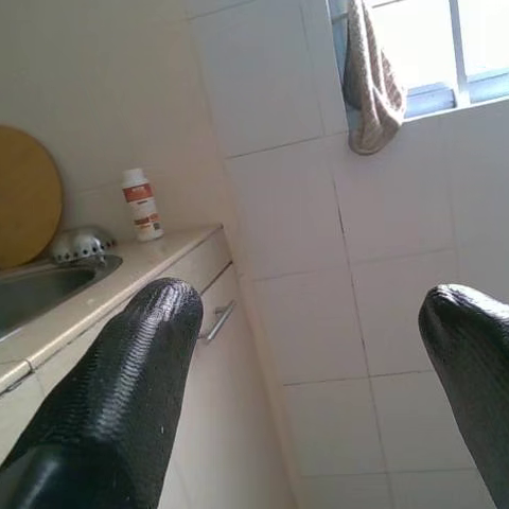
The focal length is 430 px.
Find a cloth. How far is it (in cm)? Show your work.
Location: (372, 90)
Opposite edges: (374, 27), (374, 152)
Apparent span = 152 − 27 = 125 px
True span ≈ 21.5 cm
Distance from the camera = focal length × true span ÷ apparent span = 430 × 21.5 ÷ 125 = 74.0 cm
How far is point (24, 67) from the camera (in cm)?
81.2
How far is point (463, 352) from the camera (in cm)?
8.2
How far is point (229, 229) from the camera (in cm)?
84.2
